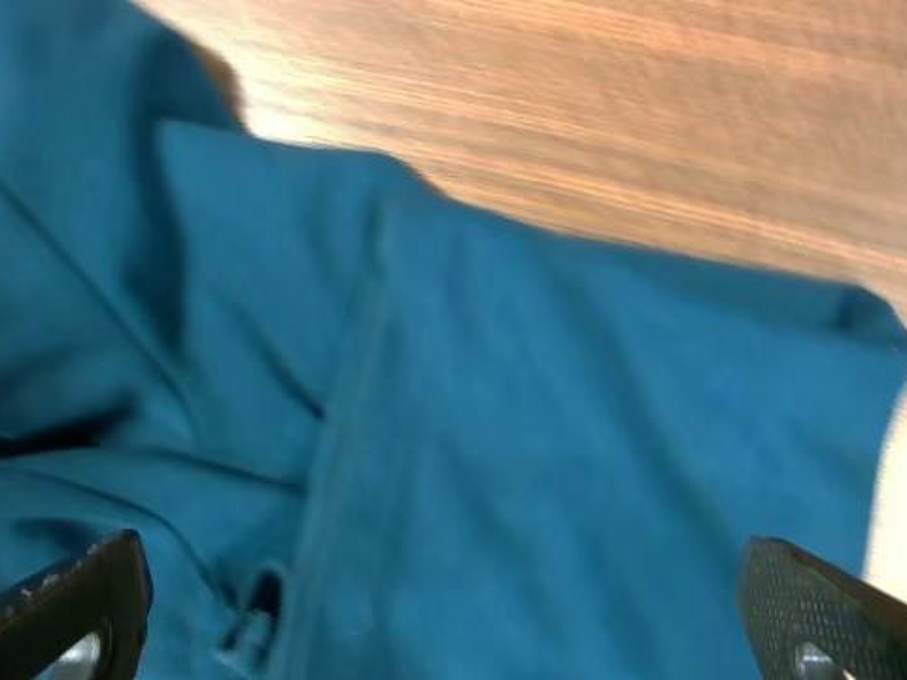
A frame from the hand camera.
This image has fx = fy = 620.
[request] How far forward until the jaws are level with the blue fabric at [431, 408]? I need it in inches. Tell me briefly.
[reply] 4.6 inches more.
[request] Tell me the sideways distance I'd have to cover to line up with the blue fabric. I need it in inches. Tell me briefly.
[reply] Just about 0.4 inches to the left.
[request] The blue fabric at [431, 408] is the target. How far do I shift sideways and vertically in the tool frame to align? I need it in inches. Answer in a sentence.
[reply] Move 0.4 inches to the left and 1.7 inches down.
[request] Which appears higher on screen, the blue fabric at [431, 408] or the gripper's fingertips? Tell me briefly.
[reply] The blue fabric at [431, 408] is higher in the camera image.
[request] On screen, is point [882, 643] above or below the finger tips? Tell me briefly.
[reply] Point [882, 643] appears below the finger tips in the 2D image.
